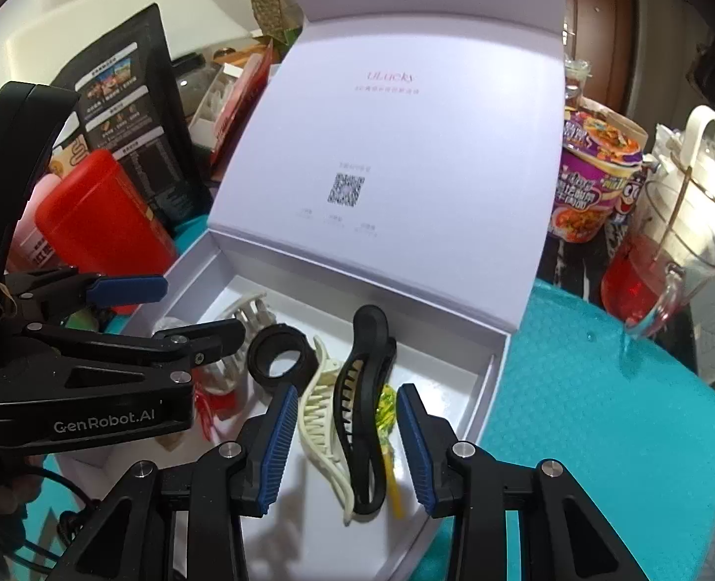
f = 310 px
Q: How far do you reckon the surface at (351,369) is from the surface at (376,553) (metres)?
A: 0.108 meters
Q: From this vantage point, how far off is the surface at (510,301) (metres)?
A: 0.134 meters
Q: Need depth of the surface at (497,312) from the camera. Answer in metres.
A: 0.136 meters
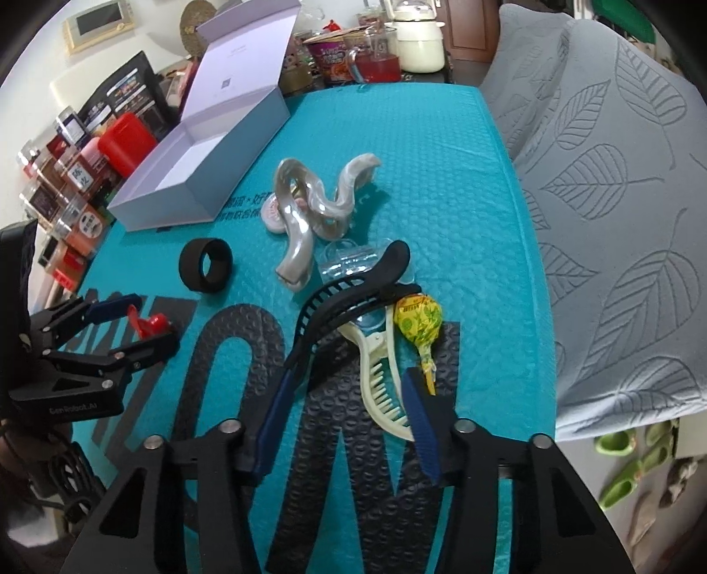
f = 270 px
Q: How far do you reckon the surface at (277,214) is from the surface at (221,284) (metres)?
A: 0.073 meters
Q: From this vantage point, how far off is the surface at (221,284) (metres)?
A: 0.201 meters
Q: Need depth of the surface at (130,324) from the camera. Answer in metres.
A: 0.220 meters
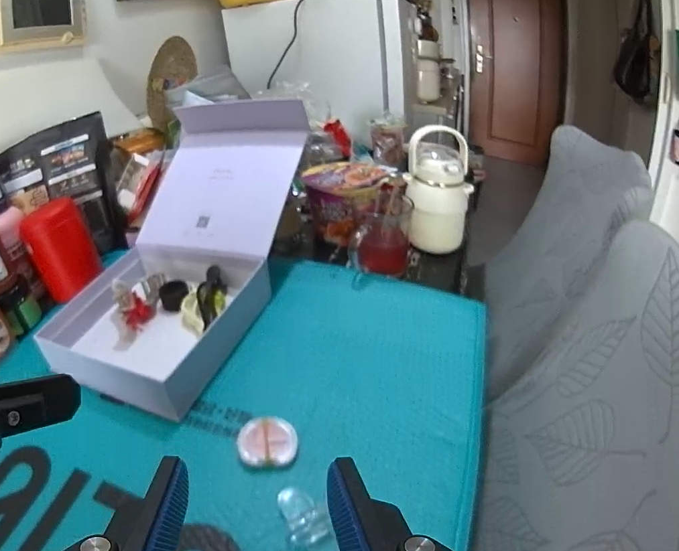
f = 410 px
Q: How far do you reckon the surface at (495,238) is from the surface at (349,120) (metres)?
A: 1.464 meters
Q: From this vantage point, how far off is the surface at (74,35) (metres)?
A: 0.644 meters
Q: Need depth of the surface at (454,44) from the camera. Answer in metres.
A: 3.214 meters
